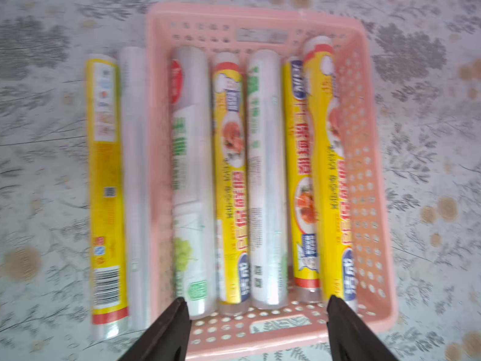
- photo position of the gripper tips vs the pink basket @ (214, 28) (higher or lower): Lower
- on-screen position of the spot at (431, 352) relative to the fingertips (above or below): Below
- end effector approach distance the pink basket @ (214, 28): 0.231 m
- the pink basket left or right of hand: Left
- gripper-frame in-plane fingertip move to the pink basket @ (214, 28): 0.055 m left and 0.137 m up
